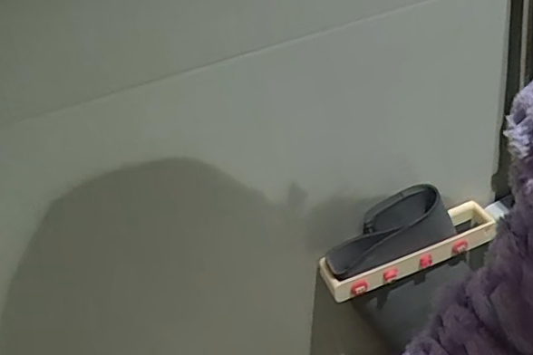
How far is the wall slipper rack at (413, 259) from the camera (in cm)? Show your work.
Endpoints: (325, 284), (494, 218)
Physical size ≈ 25.3 cm
Size in pixels = √((494 - 325)² + (284 - 218)²) = 181 px
Focal length ≈ 540 px
Depth = focal length · physical size / size in pixels = 540 · 25.3 / 181 = 75.5 cm
